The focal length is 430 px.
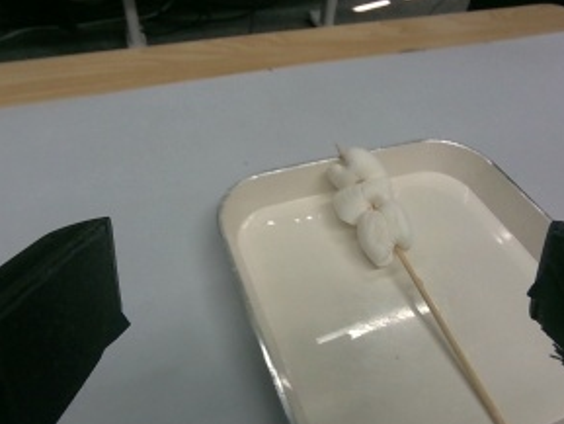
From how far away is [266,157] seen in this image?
0.25 m

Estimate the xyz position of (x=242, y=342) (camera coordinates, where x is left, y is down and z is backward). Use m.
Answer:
(0.016, 0.053, -0.170)

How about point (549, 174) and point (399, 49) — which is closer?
point (549, 174)

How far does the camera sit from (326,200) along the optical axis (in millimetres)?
225

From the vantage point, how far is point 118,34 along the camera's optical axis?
162.8 centimetres

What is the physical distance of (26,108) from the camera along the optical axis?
26.9 cm

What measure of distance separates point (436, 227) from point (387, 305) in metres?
0.06

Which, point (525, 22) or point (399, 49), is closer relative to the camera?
point (399, 49)

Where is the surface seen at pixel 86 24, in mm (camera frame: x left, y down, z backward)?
(765, -733, -1667)

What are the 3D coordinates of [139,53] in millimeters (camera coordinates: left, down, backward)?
(120, -133, -359)

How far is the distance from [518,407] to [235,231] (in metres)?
0.14

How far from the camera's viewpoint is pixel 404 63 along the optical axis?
332 millimetres

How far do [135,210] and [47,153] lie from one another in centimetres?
7.2

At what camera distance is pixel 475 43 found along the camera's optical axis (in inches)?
14.17

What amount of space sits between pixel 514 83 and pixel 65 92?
1.103ft

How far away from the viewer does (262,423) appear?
0.15 m

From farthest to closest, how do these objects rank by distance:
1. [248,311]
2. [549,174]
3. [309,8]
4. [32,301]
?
[309,8] > [549,174] > [248,311] > [32,301]

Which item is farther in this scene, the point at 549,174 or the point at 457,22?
the point at 457,22

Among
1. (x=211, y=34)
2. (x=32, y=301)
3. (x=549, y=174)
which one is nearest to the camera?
(x=32, y=301)

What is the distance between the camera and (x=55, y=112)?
0.27 metres

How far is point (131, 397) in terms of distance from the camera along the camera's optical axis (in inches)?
6.07

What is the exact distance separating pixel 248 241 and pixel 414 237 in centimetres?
8.2

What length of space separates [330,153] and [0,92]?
0.25 meters
